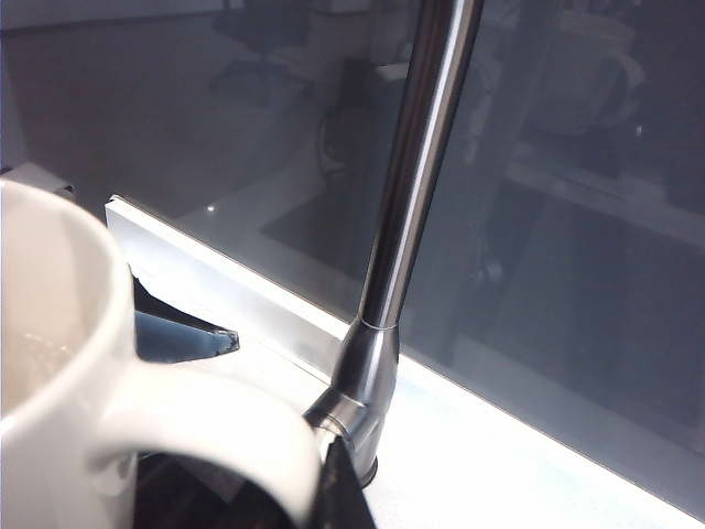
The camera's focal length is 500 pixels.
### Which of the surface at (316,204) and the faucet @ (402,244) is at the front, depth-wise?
faucet @ (402,244)

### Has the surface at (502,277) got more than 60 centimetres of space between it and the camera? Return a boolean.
False

